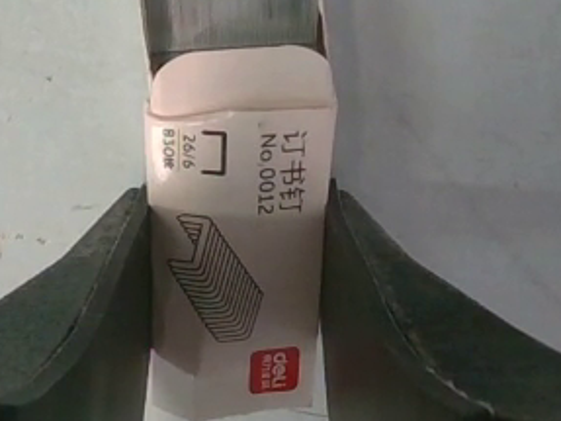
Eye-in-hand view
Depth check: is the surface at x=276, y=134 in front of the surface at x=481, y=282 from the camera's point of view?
Yes.
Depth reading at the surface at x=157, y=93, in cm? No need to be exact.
~12 centimetres.
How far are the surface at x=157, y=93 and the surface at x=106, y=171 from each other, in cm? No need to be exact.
~3 centimetres.
